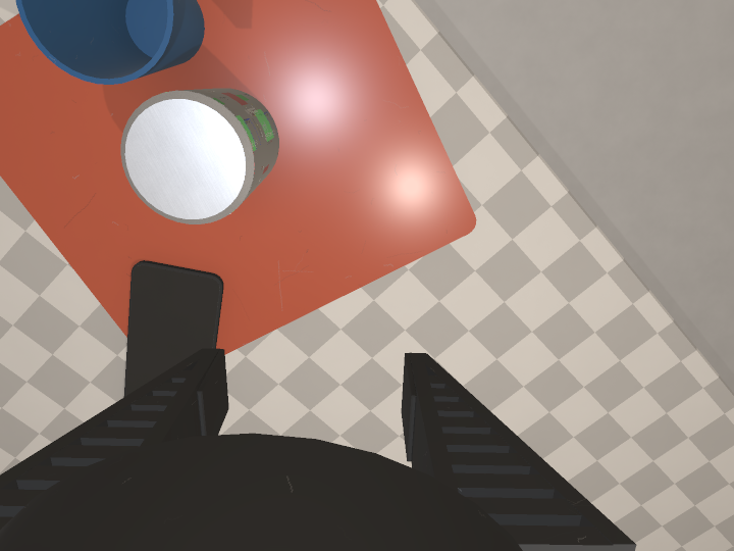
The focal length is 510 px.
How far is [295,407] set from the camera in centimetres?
47.4

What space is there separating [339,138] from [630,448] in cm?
40.3

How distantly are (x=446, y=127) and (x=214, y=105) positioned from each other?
18.2 centimetres

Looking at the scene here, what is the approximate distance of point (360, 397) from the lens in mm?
472

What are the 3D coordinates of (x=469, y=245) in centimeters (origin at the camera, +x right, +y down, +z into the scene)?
(8.4, -2.5, 42.2)

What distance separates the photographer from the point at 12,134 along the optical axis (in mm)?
382

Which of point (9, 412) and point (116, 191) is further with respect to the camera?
point (9, 412)

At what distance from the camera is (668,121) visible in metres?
1.048

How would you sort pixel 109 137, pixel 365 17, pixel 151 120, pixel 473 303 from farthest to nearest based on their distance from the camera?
pixel 473 303 > pixel 109 137 > pixel 365 17 > pixel 151 120

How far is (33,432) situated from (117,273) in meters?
0.189

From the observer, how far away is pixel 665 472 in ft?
1.675

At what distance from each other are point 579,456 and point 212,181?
43.0cm

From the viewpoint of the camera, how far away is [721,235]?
113.7cm

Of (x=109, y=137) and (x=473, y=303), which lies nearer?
(x=109, y=137)

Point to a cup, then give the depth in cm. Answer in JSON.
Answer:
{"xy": [114, 36], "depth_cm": 33.8}

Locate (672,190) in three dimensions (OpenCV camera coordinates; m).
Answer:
(0.654, -0.182, 1.099)

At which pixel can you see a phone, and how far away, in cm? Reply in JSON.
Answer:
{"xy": [168, 318], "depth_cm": 42.9}

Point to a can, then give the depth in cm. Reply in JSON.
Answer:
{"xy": [198, 152], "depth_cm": 28.3}

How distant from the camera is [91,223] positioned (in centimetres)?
40.8

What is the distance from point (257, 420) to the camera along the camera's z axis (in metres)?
0.478
